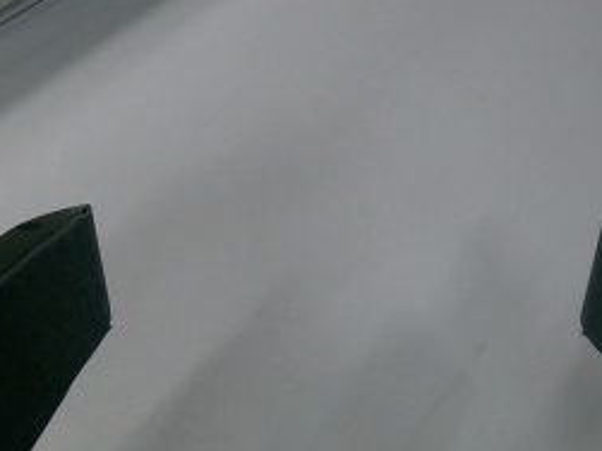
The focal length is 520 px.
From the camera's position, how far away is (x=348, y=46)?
182 millimetres

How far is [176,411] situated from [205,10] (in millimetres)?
146

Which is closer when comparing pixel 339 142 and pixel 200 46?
pixel 339 142

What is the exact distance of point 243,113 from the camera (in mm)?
169

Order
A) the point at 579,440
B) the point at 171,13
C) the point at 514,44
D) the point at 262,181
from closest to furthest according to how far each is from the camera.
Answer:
1. the point at 579,440
2. the point at 262,181
3. the point at 514,44
4. the point at 171,13

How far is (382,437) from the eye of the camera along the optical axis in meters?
0.115

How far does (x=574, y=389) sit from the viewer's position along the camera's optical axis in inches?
4.62

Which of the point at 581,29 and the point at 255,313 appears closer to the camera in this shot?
the point at 255,313

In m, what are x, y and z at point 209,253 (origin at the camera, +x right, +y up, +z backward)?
(-0.025, -0.008, -0.144)

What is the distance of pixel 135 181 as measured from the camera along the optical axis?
0.520ft

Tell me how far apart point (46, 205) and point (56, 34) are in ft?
0.256

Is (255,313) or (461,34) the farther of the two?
(461,34)

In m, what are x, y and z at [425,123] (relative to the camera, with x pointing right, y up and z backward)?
(0.039, 0.031, -0.162)

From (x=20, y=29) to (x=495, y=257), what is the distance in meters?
0.188

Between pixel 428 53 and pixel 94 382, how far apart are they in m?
0.144

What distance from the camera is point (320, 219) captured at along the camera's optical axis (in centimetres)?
14.6

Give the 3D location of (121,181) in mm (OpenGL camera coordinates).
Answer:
(-54, 13, -159)

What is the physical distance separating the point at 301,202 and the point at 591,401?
88 mm

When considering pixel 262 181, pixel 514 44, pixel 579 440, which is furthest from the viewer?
pixel 514 44

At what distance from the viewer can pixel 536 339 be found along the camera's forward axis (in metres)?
0.124

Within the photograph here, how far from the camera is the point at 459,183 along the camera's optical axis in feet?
0.490

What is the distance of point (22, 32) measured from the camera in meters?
0.199

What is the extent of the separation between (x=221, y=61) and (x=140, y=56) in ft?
0.099
